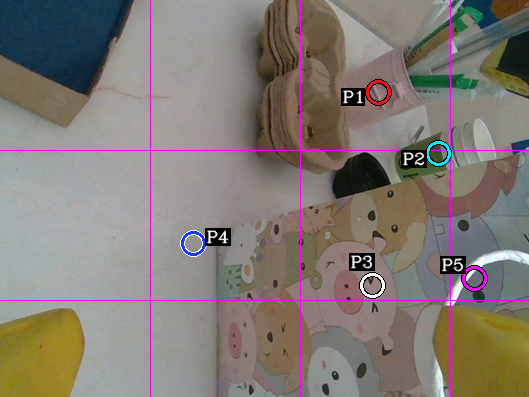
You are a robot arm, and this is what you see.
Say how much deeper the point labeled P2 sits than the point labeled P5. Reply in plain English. From the viewpoint, the point labeled P2 is farther than the point labeled P5 by approximately 385 mm.
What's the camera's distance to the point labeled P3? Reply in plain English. The image puts the point labeled P3 at a depth of 229 mm.
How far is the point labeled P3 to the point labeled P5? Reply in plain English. The actual distance between the point labeled P3 and the point labeled P5 is close to 57 mm.
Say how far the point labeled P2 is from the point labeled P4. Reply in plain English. From the point labeled P2 to the point labeled P4 it is 421 mm.
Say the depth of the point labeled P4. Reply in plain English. The distance between the lens and the point labeled P4 is 347 mm.
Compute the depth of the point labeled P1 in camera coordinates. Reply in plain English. The point labeled P1 lies at roughly 517 mm from the camera.
